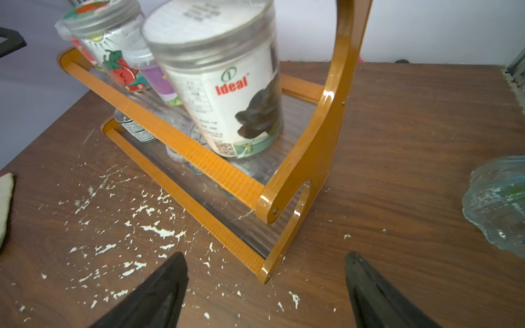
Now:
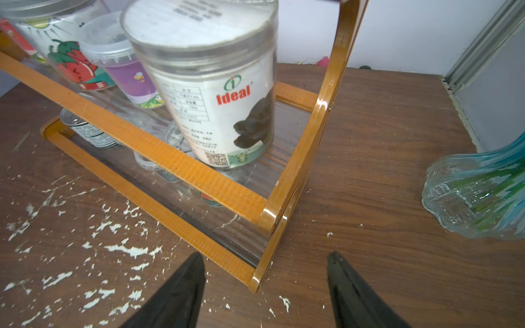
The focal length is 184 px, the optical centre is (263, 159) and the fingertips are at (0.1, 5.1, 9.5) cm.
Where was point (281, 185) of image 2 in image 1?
[279, 173]
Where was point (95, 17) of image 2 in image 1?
[136, 29]
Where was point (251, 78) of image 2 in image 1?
[246, 70]
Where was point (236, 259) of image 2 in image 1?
[249, 250]
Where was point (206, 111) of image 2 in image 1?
[209, 102]
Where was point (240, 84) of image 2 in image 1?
[236, 75]
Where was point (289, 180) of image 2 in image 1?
[287, 169]
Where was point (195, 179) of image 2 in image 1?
[206, 167]
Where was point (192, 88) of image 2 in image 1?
[195, 80]
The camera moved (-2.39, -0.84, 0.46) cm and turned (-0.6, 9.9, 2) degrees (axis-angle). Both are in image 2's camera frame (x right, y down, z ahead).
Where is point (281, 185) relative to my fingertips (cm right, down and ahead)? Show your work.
Same point in image 1: (279, 173)
Lens distortion: small
With the camera's turn undone = (279, 173) rotated by (0.6, -9.9, -2) degrees = (248, 171)
Parallax in x = 248 - 281 = -33 px
Pixels from centre = 248 - 263 = -15 px
Depth = (focal length · move right - pixels from centre · move ahead) / parallax = (184 · (-2.39) - (-15) · 0.46) / (-33) = (-439.76 - (-6.9)) / (-33) = -432.86 / (-33) = 13.1 cm
Right of the camera ≈ 1.2 cm
Down from the camera ≈ 1.7 cm
Offset = (right, down, depth) - fingertips = (1.2, 1.7, 13.1) - (0.1, 5.1, 9.5) = (1.1, -3.4, 3.6) cm
If I closed now, would that point be between the fingertips? no
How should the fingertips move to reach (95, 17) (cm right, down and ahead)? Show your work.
Same point in image 1: (136, 29)
Lens distortion: small
With the camera's turn undone = (136, 29) rotated by (0.6, -9.9, -2) degrees = (75, 11)
Parallax in x = 75 - 95 = -20 px
Pixels from centre = 75 - 263 = -188 px
Depth = (focal length · move right - pixels from centre · move ahead) / parallax = (184 · (-2.39) - (-188) · 0.46) / (-20) = (-439.76 - (-86.48)) / (-20) = -353.28 / (-20) = 17.7 cm
Right of the camera ≈ -16.2 cm
Down from the camera ≈ -12.7 cm
Offset = (right, down, depth) - fingertips = (-16.2, -12.7, 17.7) - (0.1, 5.1, 9.5) = (-16.3, -17.8, 8.2) cm
If I closed now, would that point be between the fingertips? no
